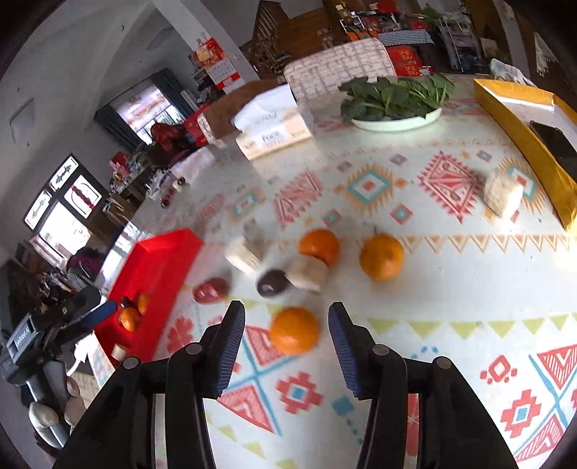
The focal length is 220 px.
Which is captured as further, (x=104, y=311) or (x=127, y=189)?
(x=127, y=189)

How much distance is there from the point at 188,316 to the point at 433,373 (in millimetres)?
254

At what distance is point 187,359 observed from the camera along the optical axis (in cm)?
6.8

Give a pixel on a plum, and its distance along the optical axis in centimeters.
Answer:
[272,283], 18.1 centimeters

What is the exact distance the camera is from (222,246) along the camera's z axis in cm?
29.0

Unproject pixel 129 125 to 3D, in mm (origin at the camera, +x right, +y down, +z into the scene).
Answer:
(-4174, -3316, 4159)

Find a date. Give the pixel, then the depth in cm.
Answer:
[211, 290], 21.5 cm

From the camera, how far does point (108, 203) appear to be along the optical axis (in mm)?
3682

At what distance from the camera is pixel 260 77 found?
2.363 metres

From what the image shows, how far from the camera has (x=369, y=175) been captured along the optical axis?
0.233m

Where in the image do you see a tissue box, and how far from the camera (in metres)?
[274, 134], 0.361 metres

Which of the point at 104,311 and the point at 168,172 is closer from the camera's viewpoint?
the point at 104,311

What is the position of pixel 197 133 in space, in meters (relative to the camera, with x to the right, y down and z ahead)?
(-1.153, -1.532, 2.479)

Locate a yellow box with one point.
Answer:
[523, 137]

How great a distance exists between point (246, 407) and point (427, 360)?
140 millimetres

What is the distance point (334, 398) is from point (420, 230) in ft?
0.486

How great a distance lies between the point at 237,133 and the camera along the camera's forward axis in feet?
2.164

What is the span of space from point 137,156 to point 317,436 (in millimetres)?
4313

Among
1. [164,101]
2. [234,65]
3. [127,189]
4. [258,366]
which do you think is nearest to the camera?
[258,366]

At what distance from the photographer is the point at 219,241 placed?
0.301 meters

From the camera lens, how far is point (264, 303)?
0.657 ft
